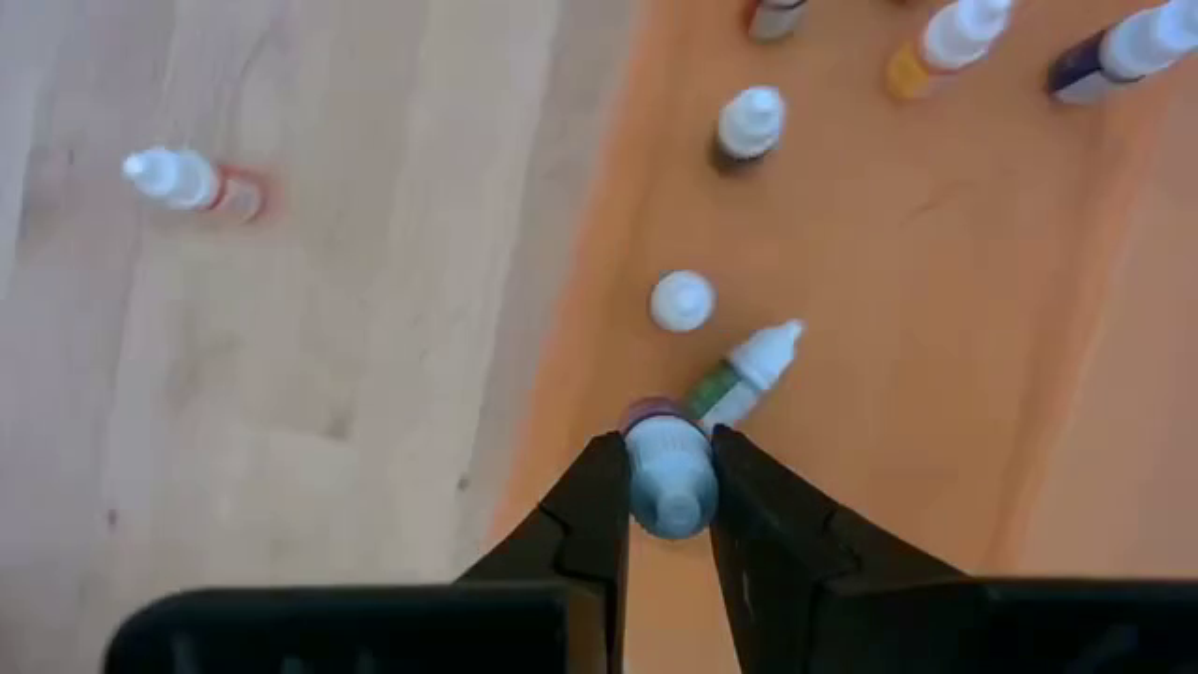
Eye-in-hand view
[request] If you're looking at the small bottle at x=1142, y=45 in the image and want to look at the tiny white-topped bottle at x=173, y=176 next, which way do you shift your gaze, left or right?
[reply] left
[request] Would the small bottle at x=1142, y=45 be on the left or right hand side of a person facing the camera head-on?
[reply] left
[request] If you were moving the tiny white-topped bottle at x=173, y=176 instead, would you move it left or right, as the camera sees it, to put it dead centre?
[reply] right
